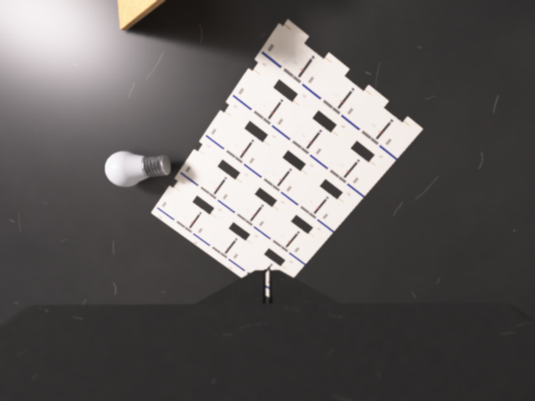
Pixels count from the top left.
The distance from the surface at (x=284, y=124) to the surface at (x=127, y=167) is 20 centimetres.
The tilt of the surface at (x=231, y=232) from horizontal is 0°.
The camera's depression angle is 76°.
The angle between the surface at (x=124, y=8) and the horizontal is 46°.
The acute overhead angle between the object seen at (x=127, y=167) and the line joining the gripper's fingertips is 6°.
